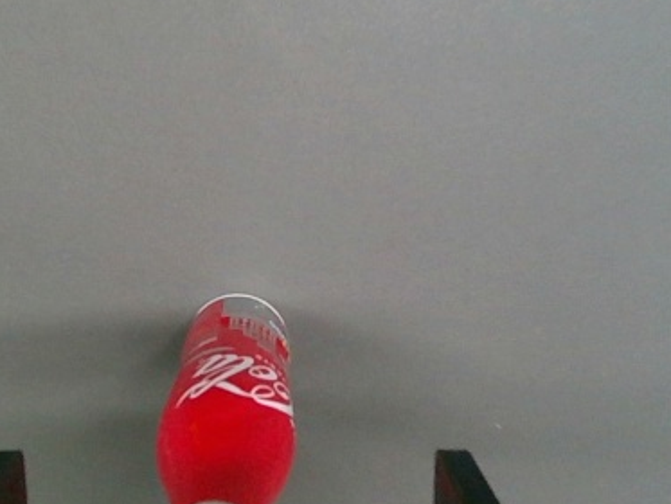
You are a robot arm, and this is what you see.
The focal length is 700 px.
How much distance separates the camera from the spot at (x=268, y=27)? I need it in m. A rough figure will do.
0.32 meters
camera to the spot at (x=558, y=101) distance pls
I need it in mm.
344 millimeters
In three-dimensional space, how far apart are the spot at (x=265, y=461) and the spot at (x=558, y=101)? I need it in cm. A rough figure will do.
23 centimeters
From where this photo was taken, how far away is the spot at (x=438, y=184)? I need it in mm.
347 millimeters
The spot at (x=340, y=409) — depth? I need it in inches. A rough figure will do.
15 inches
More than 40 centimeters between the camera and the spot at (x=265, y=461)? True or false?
false
